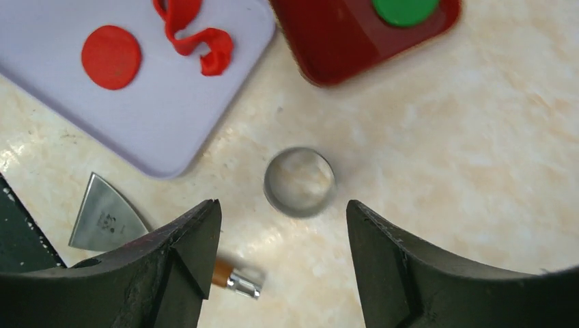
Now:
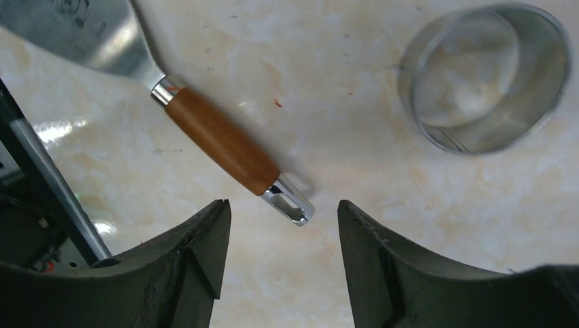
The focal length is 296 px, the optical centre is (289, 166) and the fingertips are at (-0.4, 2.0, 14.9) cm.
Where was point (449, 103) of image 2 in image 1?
[306, 192]
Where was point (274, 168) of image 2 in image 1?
[228, 267]
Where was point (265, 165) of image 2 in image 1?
[221, 267]
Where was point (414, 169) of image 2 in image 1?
[313, 235]
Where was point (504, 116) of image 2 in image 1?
[340, 188]
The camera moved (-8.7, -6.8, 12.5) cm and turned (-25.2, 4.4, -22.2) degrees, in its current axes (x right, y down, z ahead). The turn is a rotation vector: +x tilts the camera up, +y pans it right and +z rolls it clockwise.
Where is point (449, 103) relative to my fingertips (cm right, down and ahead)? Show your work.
Match in image 1: (306, 192)
Lens distortion: small
Without the rotation = (306, 192) rotated by (25.2, -4.4, 22.2) degrees = (298, 61)
Shift in x = 298 - 449 = -151 px
Pixels from centre = 298 - 289 = 9 px
Depth = (focal length * move right - pixels from centre * move ahead) / shift = (296 * (-8.7) - 9 * 12.5) / (-151) = (-2575.2 - 112.5) / (-151) = -2687.7 / (-151) = 17.8 cm
Right of the camera = (x - centre x) * depth / focal length = (449 - 289) * 17.8 / 296 = 9.6 cm
Down from the camera = (y - centre y) * depth / focal length = (103 - 166) * 17.8 / 296 = -3.8 cm
From the fingertips = (right, down, depth) - fingertips = (9.6, -3.8, 17.8) - (-0.4, 2.0, 14.9) = (10.0, -5.8, 2.9) cm
Between the fingers? no
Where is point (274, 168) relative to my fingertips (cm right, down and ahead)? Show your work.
Match in image 1: (228, 267)
Lens distortion: small
Without the rotation = (228, 267) rotated by (25.2, -4.4, 22.2) degrees = (198, 102)
Shift in x = 198 - 274 = -76 px
Pixels from centre = 198 - 289 = -91 px
Depth = (focal length * move right - pixels from centre * move ahead) / shift = (296 * (-8.7) - (-91) * 12.5) / (-76) = (-2575.2 - (-1137.5)) / (-76) = -1437.7 / (-76) = 18.9 cm
Right of the camera = (x - centre x) * depth / focal length = (274 - 289) * 18.9 / 296 = -1.0 cm
Down from the camera = (y - centre y) * depth / focal length = (168 - 166) * 18.9 / 296 = 0.1 cm
From the fingertips = (right, down, depth) - fingertips = (-1.0, 0.1, 18.9) - (-0.4, 2.0, 14.9) = (-0.6, -1.9, 4.0) cm
Between the fingers? no
